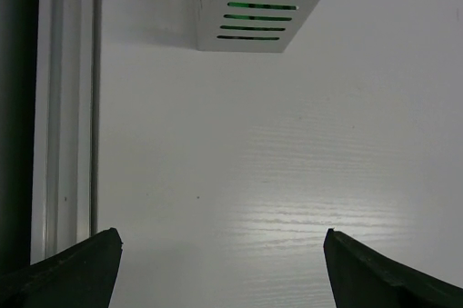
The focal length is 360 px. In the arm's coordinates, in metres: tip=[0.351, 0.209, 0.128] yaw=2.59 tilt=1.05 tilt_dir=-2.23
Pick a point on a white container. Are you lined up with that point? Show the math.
White container: pixel (248, 28)
Going straight down, the gripper lands at: (197, 248)
Error right in the picture ≈ 0.033 m
Error up in the picture ≈ 0.161 m
Picture right, in the arm's axes = (cos(yaw), sin(yaw)) = (cos(2.59), sin(2.59)) = (-0.852, 0.524)
Picture up, in the arm's axes = (-sin(yaw), cos(yaw)) = (-0.524, -0.852)
Move = error right * picture right + error up * picture up = 0.033 * (-0.852, 0.524) + 0.161 * (-0.524, -0.852) = (-0.112, -0.120) m
Goal = tip + move = (0.351, 0.209) + (-0.112, -0.120) = (0.239, 0.089) m
Distance to move = sqrt((-0.112)^2 + (-0.120)^2) = 0.164 m
Lined up (within 0.02 m)? 0.164 >= 0.02, so no
